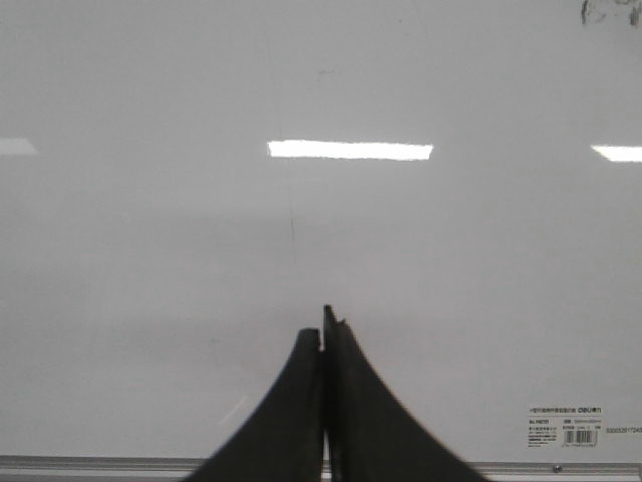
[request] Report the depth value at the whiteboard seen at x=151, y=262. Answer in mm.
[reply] 313
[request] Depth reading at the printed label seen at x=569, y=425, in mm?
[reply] 329
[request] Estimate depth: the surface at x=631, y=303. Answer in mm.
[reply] 322
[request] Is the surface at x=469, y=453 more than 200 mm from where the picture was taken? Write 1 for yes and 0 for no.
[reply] 1
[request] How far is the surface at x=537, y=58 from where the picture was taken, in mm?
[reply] 306
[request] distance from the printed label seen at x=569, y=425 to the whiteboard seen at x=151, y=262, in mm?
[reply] 292
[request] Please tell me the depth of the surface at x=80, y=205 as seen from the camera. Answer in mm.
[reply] 309
